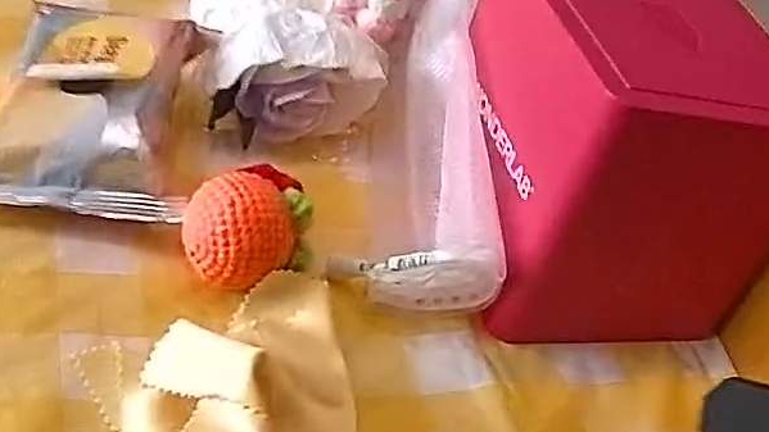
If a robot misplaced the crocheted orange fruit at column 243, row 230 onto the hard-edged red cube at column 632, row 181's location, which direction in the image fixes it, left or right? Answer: Left.
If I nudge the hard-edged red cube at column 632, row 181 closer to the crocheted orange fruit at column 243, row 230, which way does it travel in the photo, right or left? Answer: Left.
